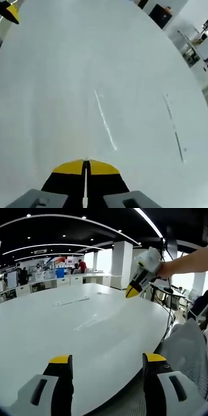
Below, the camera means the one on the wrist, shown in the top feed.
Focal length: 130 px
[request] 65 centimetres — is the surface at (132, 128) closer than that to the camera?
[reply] yes
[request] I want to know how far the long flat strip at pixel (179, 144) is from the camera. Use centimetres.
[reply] 40.8 centimetres
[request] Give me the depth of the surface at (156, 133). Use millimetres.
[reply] 377 millimetres
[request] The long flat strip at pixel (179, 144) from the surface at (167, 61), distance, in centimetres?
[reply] 48.8 centimetres
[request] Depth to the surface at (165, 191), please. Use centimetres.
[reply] 30.2 centimetres
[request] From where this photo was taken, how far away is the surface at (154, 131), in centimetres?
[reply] 37.6 centimetres
